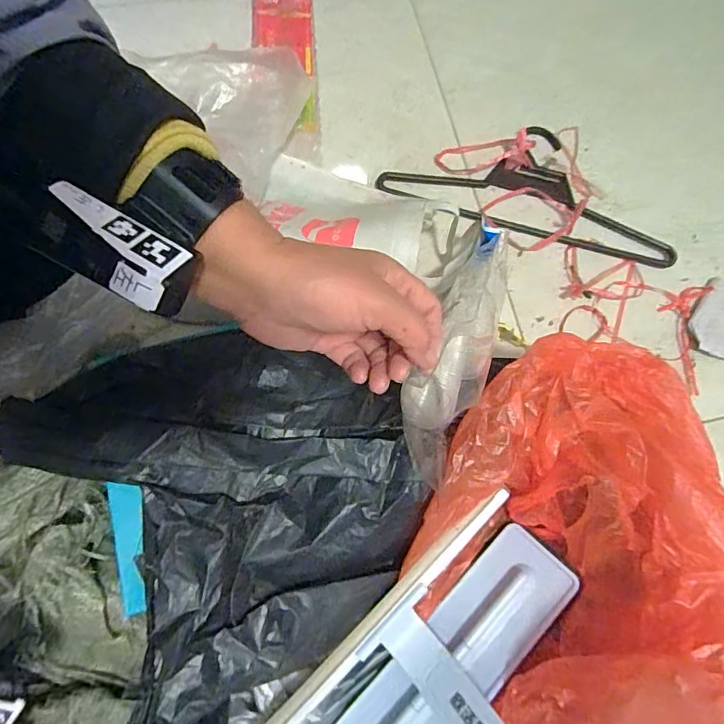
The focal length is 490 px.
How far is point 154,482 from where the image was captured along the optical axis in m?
0.410

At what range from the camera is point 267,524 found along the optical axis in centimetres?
41.2

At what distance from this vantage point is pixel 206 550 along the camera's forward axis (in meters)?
0.413

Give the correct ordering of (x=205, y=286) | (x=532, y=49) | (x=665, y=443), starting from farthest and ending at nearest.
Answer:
(x=532, y=49) > (x=665, y=443) > (x=205, y=286)

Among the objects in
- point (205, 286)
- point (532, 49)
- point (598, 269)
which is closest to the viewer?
point (205, 286)

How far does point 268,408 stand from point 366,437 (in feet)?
0.290

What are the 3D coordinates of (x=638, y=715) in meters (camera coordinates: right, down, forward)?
(0.189, 0.240, 0.340)

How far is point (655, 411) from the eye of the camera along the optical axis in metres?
0.408

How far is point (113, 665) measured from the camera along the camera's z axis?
46.8 cm

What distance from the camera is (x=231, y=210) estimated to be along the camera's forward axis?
24.3 cm

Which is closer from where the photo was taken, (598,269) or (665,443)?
(665,443)

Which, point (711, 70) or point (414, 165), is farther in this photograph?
point (711, 70)

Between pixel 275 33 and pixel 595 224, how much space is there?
0.589 metres

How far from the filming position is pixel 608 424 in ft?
1.276

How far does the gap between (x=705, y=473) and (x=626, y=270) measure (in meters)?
0.339

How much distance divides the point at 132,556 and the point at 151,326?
277mm

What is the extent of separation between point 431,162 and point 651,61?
0.429m

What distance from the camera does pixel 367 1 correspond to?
0.781 m

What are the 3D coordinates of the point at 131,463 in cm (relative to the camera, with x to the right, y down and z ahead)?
(-18.2, 7.9, 40.1)

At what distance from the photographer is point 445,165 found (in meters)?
0.680

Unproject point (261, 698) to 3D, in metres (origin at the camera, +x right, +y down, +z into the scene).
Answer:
(-0.085, 0.287, 0.441)

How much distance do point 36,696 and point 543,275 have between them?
684 mm
